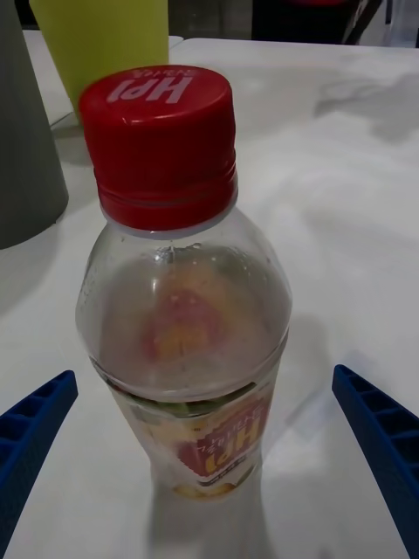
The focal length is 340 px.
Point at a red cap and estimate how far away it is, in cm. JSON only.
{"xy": [153, 148], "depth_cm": 5.9}
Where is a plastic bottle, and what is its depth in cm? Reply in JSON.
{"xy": [191, 320], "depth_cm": 8.5}
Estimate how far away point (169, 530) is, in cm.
18.9
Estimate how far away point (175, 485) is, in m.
0.181
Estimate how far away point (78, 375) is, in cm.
25.6
